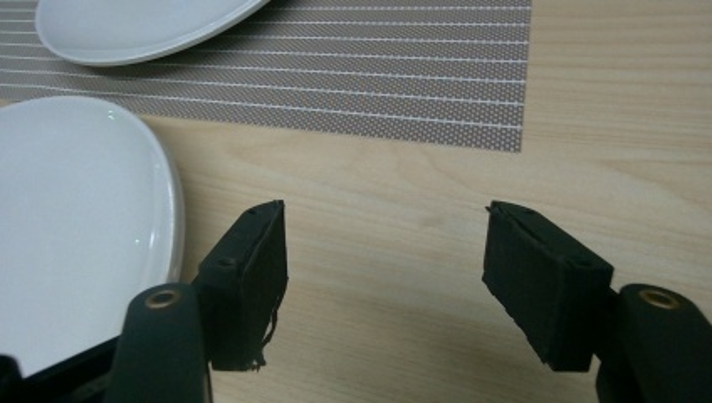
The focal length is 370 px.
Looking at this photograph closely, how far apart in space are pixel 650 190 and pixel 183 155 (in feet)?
0.66

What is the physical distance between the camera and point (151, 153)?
0.16 metres

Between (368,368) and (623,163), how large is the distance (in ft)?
0.40

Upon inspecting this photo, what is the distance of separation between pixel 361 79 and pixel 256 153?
0.211 feet

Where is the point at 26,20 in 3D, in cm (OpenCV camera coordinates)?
(-25.5, -14.0, 28.2)

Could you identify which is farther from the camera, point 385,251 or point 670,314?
point 385,251

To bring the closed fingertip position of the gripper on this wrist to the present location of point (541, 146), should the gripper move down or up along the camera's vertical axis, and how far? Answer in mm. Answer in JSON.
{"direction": "up", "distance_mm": 29}

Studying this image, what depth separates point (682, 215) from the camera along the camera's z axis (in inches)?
4.93

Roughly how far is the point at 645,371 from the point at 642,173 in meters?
0.11

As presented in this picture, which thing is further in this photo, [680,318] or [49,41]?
[49,41]

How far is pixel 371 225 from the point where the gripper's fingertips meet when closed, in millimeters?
34

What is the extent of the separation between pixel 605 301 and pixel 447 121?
109mm

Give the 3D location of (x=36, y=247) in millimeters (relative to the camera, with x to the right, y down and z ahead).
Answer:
(-150, 22, 170)

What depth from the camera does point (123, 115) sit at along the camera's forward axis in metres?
0.17

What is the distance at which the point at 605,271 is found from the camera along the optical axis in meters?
0.07

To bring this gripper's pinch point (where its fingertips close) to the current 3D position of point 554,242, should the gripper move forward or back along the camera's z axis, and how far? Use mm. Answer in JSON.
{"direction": "back", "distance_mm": 37}

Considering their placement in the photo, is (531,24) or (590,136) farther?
(531,24)

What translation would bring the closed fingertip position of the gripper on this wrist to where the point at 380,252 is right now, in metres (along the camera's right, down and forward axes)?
(0.001, 0.013, 0.028)

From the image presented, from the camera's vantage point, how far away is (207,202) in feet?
0.55

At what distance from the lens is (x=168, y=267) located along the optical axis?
0.447 ft

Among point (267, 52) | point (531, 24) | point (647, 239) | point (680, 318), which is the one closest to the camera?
point (680, 318)

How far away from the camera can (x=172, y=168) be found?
156 millimetres

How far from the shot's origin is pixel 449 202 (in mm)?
145

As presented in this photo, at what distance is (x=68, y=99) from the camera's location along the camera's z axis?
0.600 feet

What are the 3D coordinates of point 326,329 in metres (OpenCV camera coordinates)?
(-0.010, 0.046, 0.131)

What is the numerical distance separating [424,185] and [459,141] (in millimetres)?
26

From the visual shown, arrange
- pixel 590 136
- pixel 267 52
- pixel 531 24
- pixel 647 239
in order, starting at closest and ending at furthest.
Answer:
pixel 647 239, pixel 590 136, pixel 531 24, pixel 267 52
